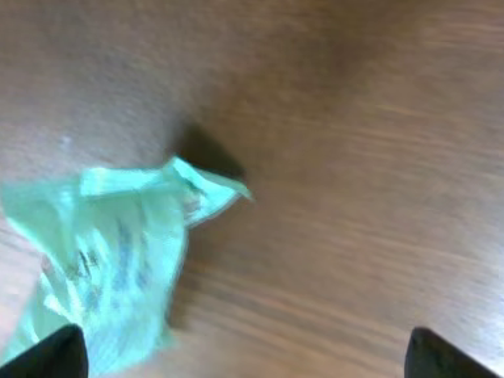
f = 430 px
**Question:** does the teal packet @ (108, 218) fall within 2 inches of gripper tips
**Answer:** No.

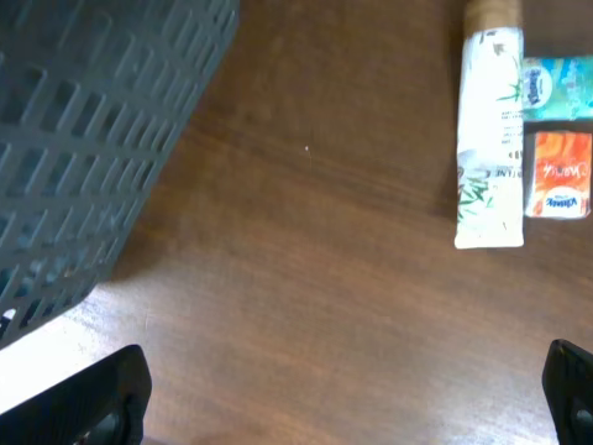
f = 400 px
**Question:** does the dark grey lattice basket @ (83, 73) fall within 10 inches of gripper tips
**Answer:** Yes.

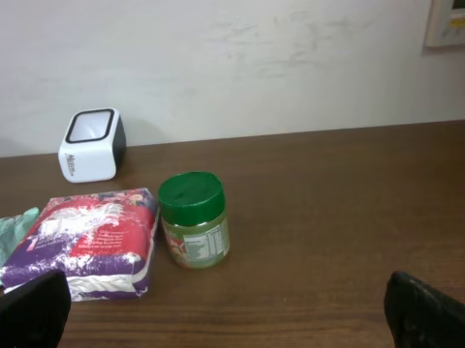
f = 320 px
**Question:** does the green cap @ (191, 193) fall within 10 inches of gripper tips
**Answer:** Yes.

